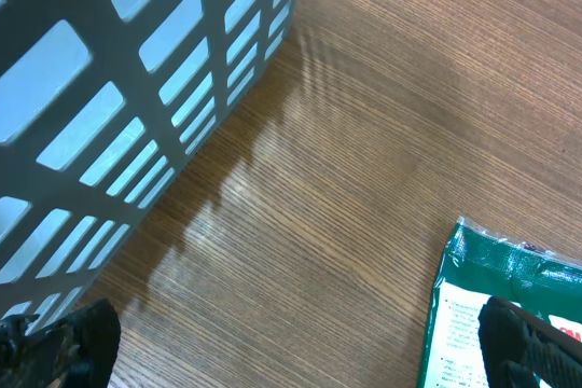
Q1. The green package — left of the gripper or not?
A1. No.

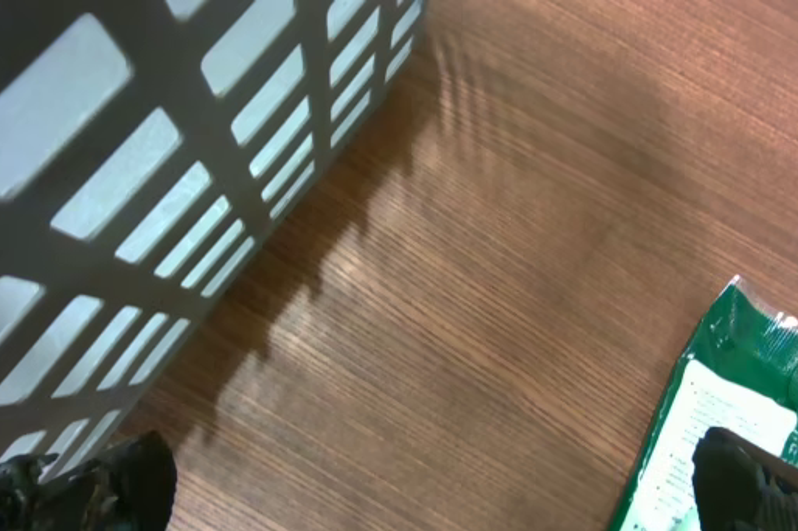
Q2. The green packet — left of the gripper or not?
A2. No.

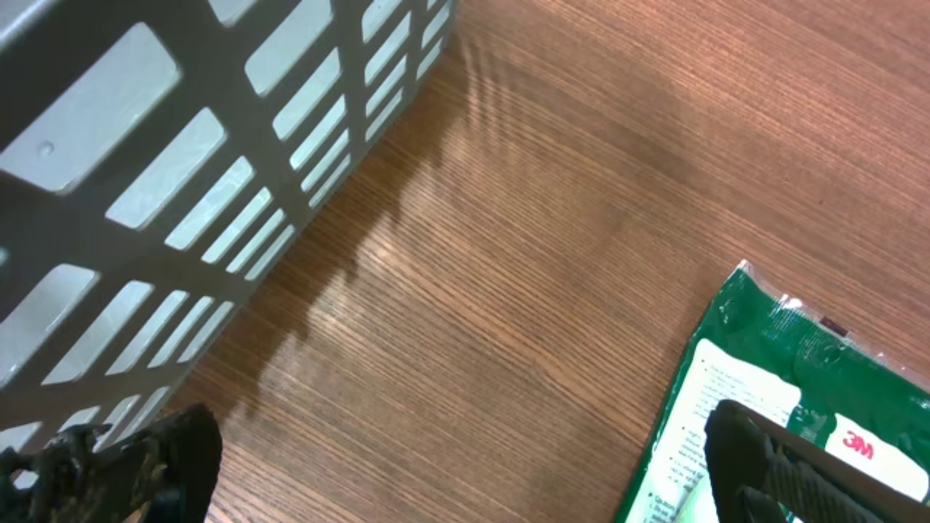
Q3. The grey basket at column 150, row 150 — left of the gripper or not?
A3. Yes.

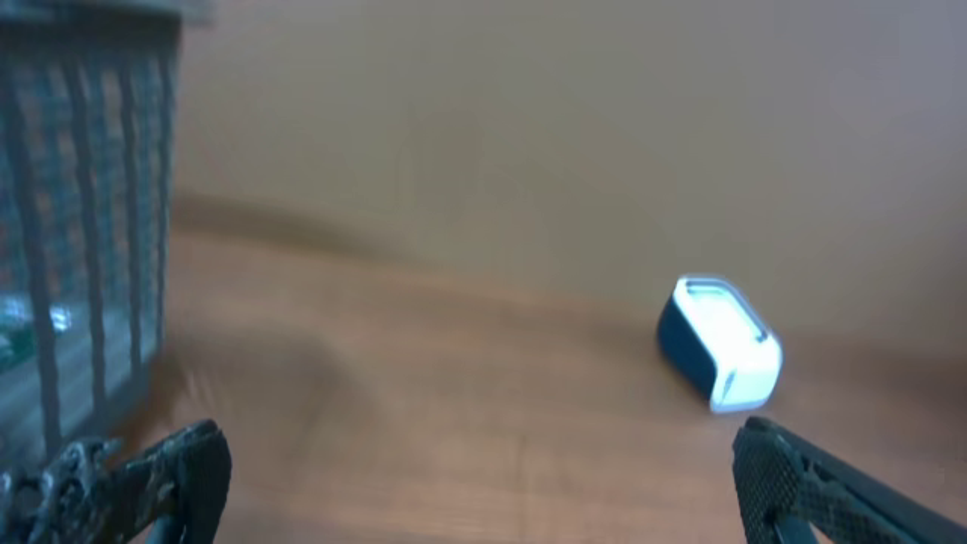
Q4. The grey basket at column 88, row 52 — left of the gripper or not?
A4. Yes.

